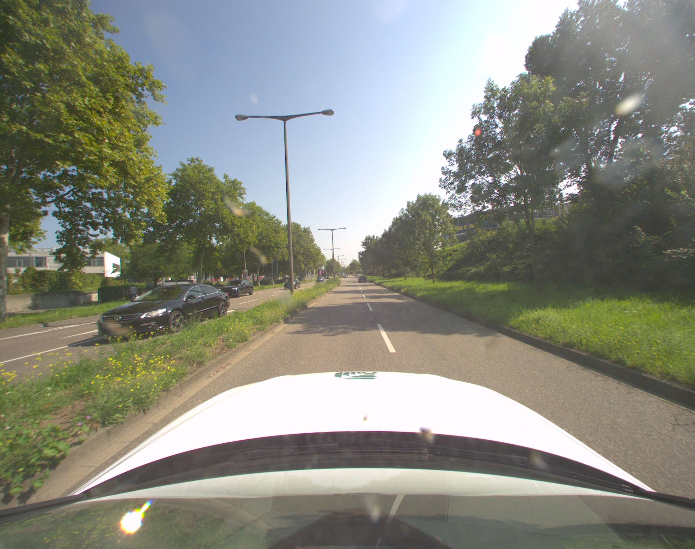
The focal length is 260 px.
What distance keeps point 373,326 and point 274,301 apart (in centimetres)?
538

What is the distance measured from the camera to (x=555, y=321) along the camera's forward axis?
5577 mm

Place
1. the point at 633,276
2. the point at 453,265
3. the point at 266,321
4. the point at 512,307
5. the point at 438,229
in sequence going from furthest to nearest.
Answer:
the point at 453,265 → the point at 438,229 → the point at 633,276 → the point at 512,307 → the point at 266,321

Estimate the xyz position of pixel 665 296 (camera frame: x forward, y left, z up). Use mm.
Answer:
(7124, -8573, -643)

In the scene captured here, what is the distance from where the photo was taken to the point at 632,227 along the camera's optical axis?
1077 cm

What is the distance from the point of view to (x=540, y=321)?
5.84m

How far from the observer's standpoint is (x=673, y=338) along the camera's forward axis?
3936mm

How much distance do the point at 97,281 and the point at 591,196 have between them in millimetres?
51461

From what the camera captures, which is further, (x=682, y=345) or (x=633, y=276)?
(x=633, y=276)

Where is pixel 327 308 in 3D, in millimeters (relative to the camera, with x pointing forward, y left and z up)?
(12375, 1193, -1648)

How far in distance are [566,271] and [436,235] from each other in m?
11.0

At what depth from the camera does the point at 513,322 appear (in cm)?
650

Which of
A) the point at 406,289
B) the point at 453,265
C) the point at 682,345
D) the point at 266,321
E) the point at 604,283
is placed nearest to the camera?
the point at 682,345

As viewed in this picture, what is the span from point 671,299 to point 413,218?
1875cm

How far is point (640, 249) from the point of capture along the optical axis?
8.46m

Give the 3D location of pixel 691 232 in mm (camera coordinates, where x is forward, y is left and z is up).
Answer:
(8396, -10960, 1288)

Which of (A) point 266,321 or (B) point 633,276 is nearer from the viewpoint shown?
(A) point 266,321

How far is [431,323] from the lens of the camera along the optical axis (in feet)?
26.2

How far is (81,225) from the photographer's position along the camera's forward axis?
15.6 meters

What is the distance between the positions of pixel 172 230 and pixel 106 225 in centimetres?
998

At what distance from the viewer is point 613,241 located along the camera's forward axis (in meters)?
11.8

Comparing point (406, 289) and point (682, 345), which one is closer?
point (682, 345)

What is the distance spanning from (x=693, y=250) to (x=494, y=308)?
5.37m
